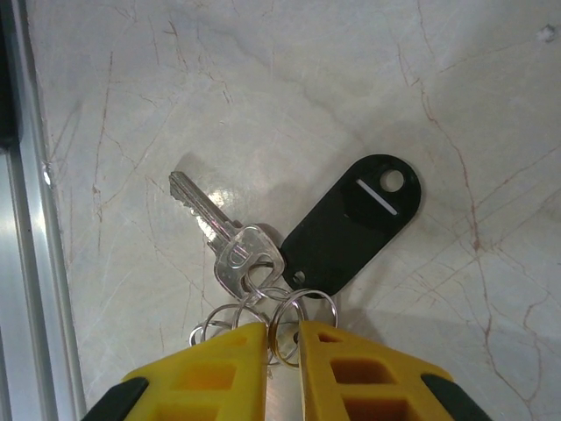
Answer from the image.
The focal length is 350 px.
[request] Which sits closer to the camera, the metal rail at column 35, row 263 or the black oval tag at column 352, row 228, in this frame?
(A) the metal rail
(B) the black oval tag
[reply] (B)
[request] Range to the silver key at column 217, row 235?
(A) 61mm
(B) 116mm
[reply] (B)
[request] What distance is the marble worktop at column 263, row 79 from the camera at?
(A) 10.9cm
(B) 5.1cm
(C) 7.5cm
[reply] (A)
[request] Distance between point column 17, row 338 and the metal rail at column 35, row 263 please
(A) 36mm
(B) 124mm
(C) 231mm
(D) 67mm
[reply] (A)
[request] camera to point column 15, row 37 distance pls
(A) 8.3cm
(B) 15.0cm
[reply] (B)
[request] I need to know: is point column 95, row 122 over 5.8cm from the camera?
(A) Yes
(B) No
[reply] (A)
